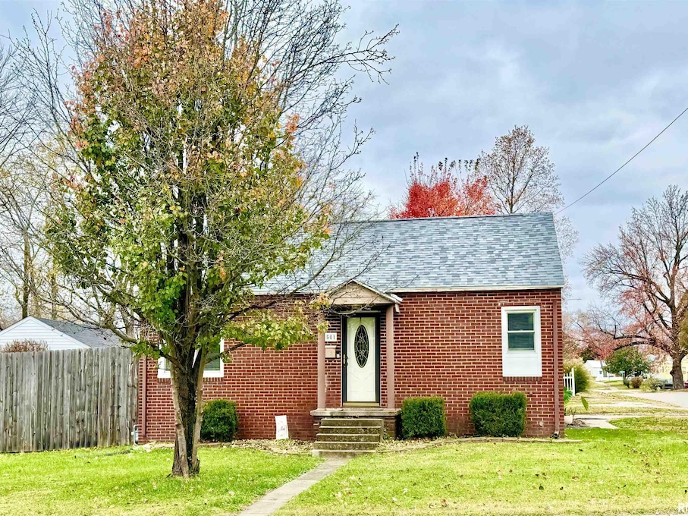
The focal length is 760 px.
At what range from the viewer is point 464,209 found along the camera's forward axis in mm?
40012

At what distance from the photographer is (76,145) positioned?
10.5 m

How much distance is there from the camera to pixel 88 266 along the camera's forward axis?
10.4 m

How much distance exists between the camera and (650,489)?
10.0 meters

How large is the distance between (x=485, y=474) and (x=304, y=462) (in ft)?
13.2

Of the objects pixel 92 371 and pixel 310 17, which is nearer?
pixel 310 17

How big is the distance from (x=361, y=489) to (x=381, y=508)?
132cm

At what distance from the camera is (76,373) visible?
718 inches

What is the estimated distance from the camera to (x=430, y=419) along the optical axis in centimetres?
1718

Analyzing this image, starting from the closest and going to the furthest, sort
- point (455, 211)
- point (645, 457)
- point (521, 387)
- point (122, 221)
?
point (122, 221)
point (645, 457)
point (521, 387)
point (455, 211)

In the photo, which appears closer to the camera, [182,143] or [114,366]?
[182,143]

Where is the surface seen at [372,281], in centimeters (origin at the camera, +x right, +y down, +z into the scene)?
(70, 57, 1867)

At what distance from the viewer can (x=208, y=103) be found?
1039cm

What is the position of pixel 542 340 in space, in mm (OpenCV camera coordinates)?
(4555, 1887, 17612)

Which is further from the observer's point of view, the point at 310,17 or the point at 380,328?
the point at 380,328

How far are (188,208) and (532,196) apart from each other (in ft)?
109

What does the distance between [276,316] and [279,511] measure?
3.14 metres

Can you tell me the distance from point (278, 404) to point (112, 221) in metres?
8.87

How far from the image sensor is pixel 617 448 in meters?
14.7

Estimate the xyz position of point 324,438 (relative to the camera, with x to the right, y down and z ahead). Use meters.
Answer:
(-0.42, 3.84, 16.29)

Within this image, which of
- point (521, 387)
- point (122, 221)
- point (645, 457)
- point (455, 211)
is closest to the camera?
point (122, 221)

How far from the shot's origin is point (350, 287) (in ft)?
57.4

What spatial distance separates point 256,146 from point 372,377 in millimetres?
8933
